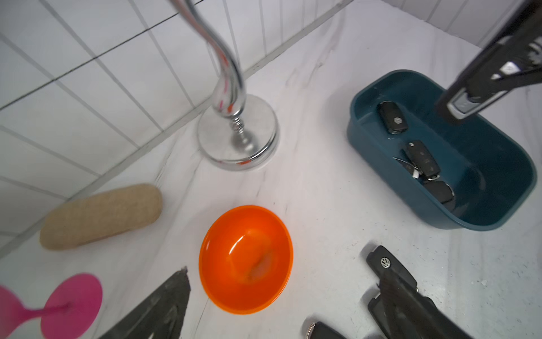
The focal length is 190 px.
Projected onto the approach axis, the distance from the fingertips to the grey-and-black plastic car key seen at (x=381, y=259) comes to 0.113 m.
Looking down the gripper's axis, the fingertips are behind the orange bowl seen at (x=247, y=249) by 0.128 m.
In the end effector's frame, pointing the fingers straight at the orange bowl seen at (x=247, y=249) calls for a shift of 0.043 m left and 0.124 m down.
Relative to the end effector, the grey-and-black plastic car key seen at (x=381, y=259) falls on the right.
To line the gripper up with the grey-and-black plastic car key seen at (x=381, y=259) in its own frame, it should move 0.137 m right and 0.127 m down.
